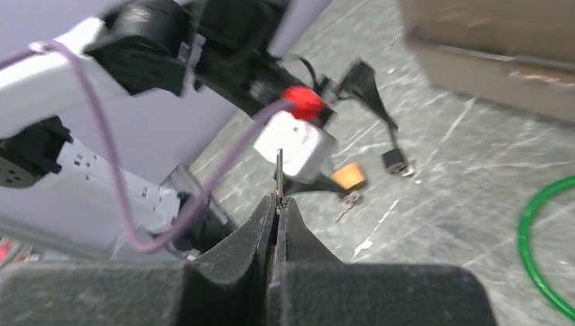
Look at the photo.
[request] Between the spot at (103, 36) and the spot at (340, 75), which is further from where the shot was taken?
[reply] the spot at (340, 75)
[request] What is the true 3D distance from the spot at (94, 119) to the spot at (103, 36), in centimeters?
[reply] roughly 50.8 cm
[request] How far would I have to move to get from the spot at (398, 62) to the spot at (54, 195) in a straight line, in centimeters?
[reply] roughly 79.1 cm
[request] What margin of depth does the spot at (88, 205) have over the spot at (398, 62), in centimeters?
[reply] roughly 12.9 cm
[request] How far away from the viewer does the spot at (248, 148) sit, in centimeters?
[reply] roughly 78.6 cm
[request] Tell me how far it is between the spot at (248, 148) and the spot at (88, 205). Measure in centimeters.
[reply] roughly 40.2 cm
